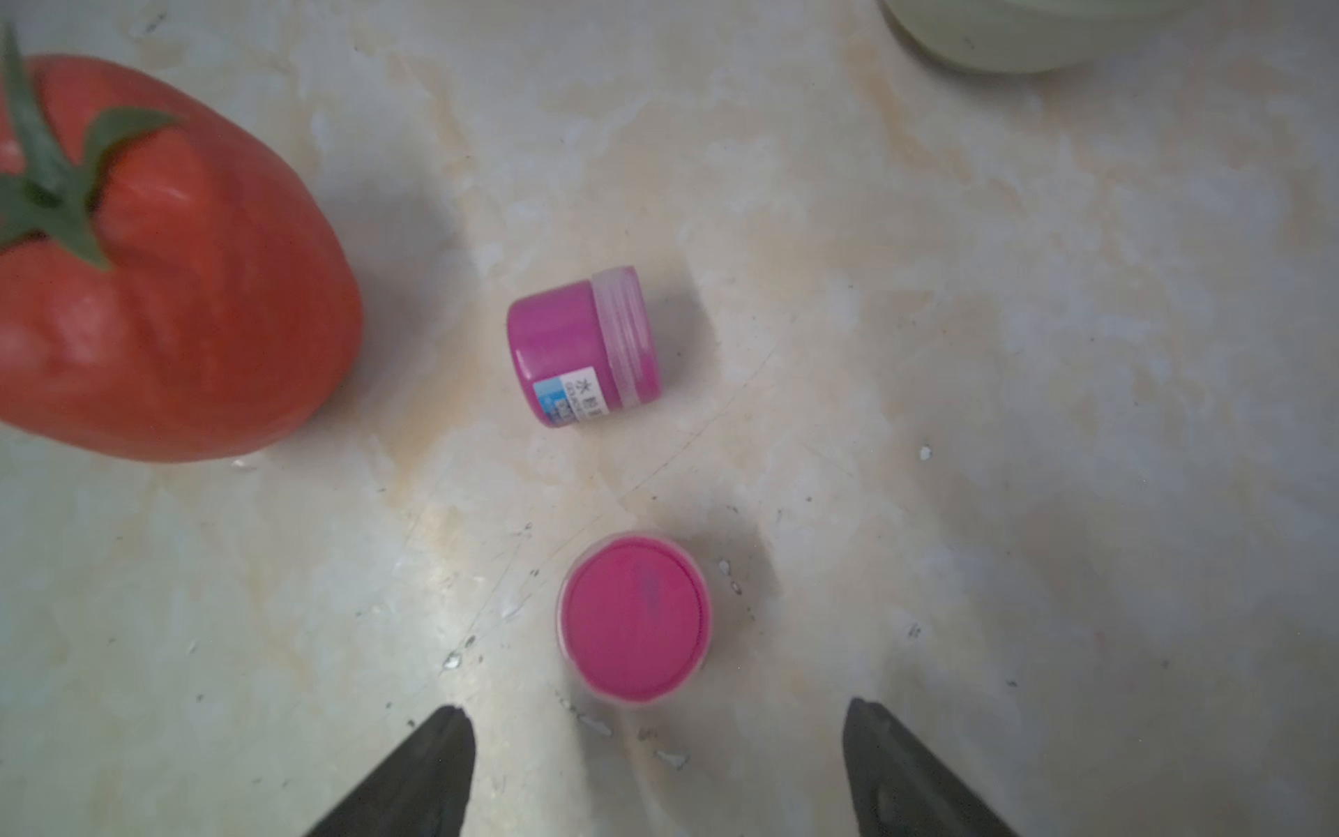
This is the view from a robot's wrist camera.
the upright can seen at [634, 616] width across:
3 centimetres
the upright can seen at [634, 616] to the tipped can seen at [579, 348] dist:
6 centimetres
